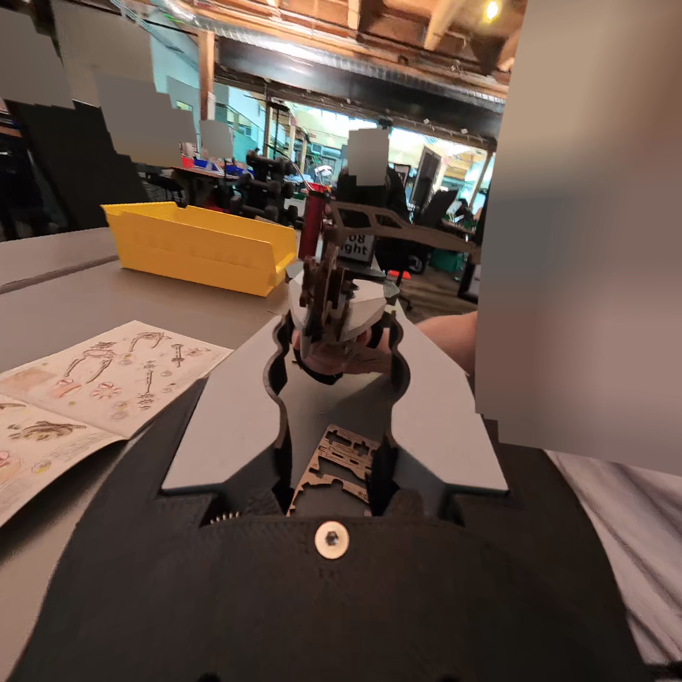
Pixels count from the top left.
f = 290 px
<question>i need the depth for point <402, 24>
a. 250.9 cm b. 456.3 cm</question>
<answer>b</answer>
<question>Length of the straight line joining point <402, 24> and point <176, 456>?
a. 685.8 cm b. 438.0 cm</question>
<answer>a</answer>
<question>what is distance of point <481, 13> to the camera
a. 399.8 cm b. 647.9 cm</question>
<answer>a</answer>
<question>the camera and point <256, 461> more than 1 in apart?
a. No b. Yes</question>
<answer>b</answer>
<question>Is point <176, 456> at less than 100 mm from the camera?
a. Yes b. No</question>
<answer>a</answer>
